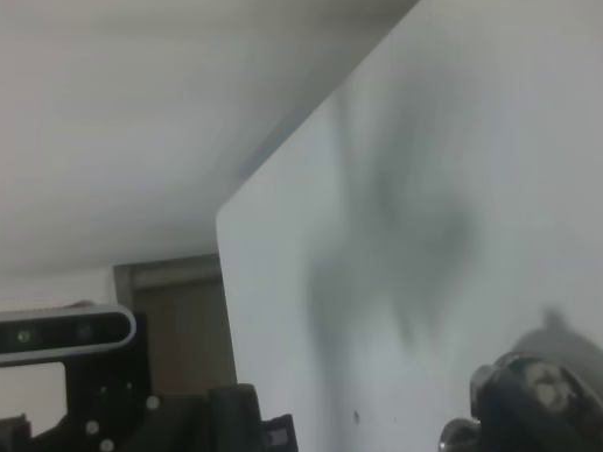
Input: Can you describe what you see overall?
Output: I see a large, plain white surface with blurry shadows across it, tilted in my view against a pale grey area. At the lower left there are black hardware with bolts and a rounded, silver-edged device, and at the lower right there are shiny, rounded metallic parts. A brownish area shows behind the hardware on the left.
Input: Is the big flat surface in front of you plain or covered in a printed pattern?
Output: It is plain, with only soft shadows and a few small dark specks on it.
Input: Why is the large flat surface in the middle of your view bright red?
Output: It isn't red; it's white.
Input: Is the spot seen at [551, 388] nearer to the point the photo was taken from than the spot at pixel [179, 408]?
Output: no
